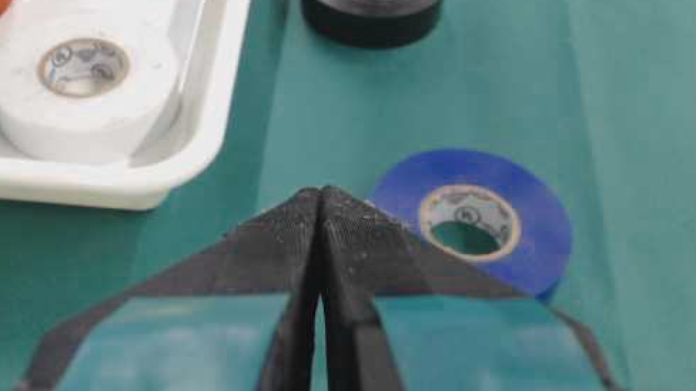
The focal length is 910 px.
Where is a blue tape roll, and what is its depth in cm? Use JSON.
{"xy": [400, 193], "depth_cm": 30.1}
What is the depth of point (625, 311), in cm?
28.4
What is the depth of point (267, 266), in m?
0.110
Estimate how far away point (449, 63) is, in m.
0.367
